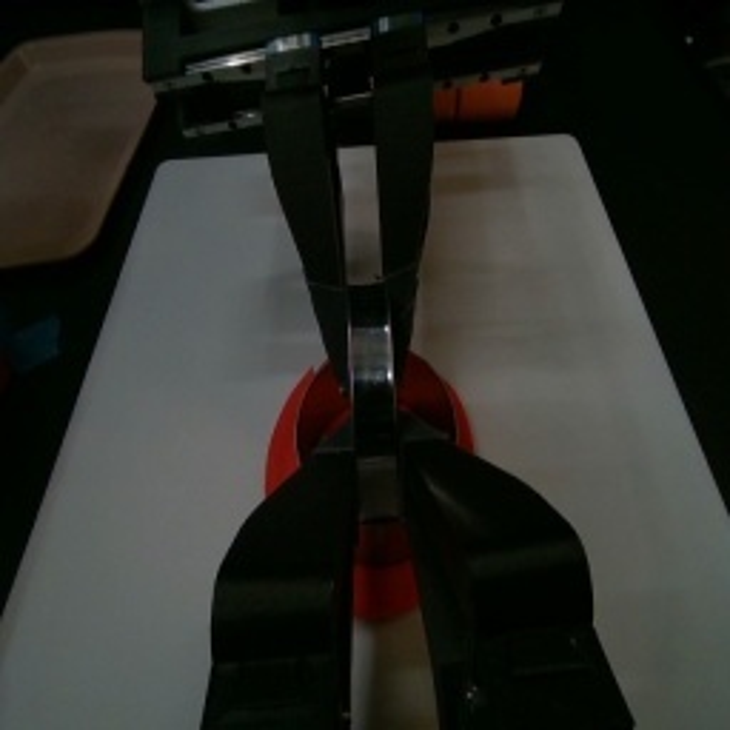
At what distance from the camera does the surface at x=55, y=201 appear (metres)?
0.241 m
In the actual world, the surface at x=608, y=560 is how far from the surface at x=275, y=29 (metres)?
0.171 m
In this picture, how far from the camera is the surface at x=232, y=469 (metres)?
0.169 m
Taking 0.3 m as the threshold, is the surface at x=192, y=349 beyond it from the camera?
no
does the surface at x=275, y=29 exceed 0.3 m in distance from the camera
no
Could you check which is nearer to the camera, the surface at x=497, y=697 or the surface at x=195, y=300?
the surface at x=497, y=697
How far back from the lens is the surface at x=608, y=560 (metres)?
0.149 m
